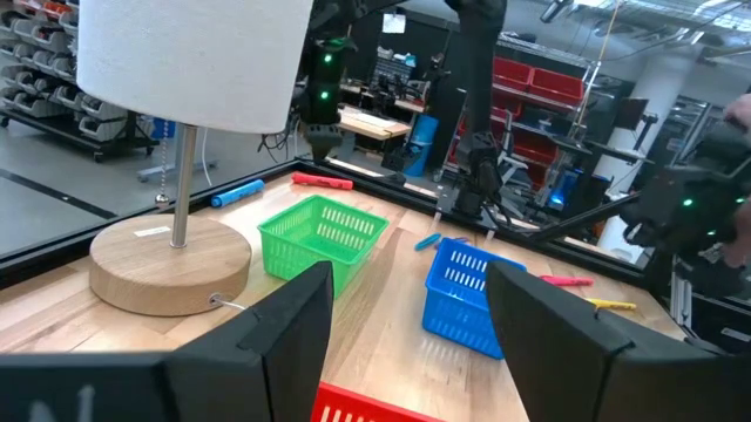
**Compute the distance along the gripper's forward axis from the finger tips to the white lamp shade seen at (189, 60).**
7.3 in.

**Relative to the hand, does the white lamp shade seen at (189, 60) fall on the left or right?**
Left.

